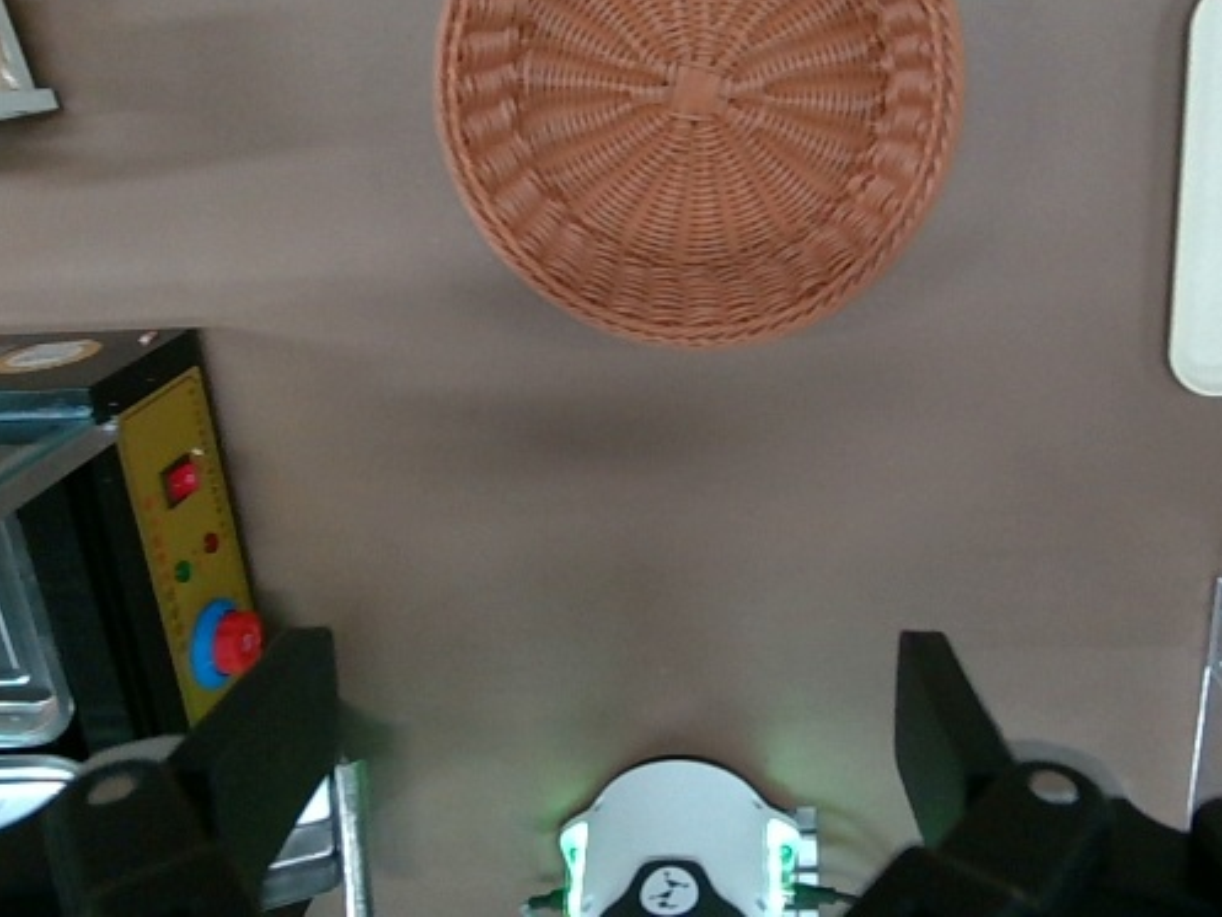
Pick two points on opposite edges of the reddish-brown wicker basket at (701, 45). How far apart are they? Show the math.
Actual span ~ 28.5 cm
Edge pixels: (441, 74), (960, 74)
Span in the image = 960 - 441 = 519 px
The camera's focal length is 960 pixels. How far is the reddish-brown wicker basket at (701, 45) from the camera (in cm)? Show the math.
Distance = focal length * actual span / span in the image = 960 * 28.5 / 519 = 52.7 cm
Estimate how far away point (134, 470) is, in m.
0.588
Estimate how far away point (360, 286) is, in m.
0.629
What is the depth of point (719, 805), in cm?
69.5
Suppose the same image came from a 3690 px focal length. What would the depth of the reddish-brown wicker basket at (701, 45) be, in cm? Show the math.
Distance = focal length * actual span / span in the image = 3690 * 28.5 / 519 = 202.6 cm
